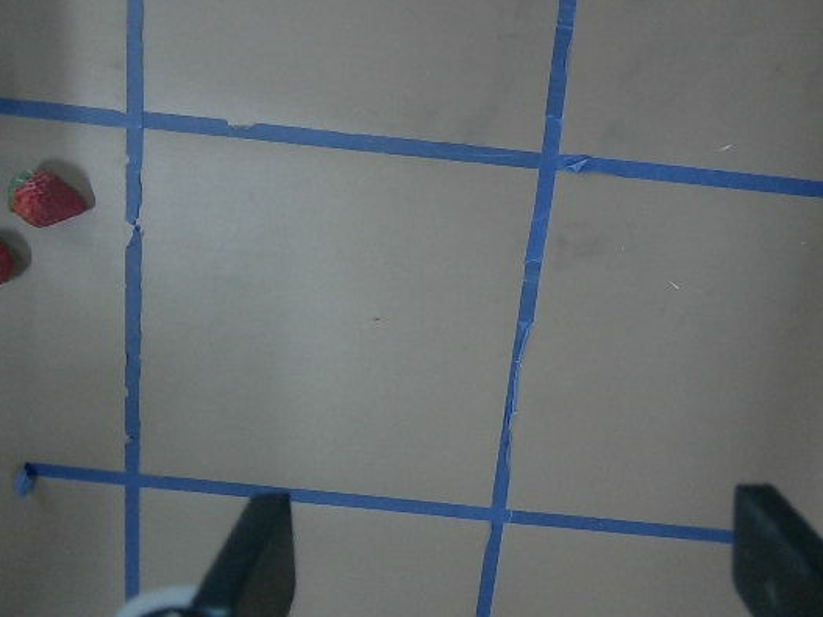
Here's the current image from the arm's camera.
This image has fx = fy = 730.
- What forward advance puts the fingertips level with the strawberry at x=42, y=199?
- ~250 millimeters
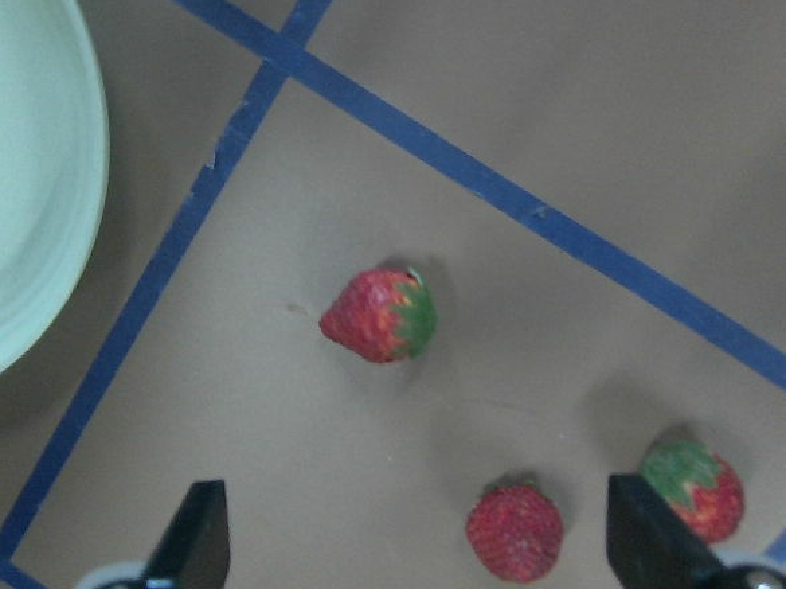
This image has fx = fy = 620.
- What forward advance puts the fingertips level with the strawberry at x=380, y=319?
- ~34 millimeters
